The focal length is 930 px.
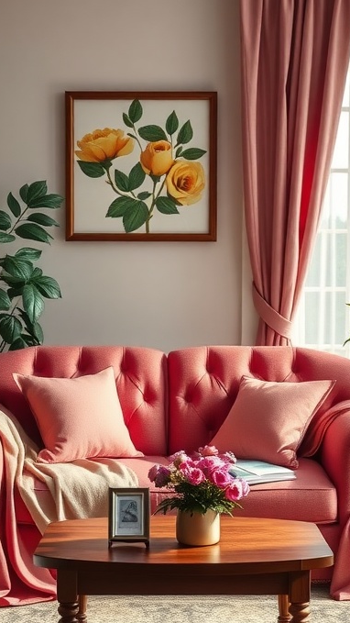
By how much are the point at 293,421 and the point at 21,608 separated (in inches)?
52.3

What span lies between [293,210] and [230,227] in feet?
1.28

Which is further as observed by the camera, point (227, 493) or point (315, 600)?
point (315, 600)

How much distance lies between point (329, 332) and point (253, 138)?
42.9 inches

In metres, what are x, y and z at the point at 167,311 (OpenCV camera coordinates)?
(-0.04, 0.00, 4.95)

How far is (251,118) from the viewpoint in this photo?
4744 millimetres

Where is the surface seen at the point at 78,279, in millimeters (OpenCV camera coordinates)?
(-516, -171, 4957)

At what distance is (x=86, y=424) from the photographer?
3.87 meters

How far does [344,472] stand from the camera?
358 centimetres

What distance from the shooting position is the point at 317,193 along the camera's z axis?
15.5 ft

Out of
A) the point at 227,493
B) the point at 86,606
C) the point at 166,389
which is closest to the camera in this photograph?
the point at 227,493

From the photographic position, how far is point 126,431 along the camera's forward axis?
4.03 metres

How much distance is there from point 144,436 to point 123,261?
3.78 ft

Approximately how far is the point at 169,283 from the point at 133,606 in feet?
6.35

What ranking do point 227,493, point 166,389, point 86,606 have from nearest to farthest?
point 227,493, point 86,606, point 166,389

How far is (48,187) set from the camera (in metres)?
4.96

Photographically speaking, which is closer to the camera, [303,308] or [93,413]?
[93,413]

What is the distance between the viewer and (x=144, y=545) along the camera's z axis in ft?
9.33

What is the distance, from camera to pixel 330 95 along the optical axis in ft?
15.4

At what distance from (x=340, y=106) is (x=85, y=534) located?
273 cm

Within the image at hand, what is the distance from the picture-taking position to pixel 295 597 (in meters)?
2.67

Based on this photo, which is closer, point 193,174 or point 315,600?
point 315,600

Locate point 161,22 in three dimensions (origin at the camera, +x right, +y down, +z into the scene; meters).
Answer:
(-0.07, -1.51, 4.91)
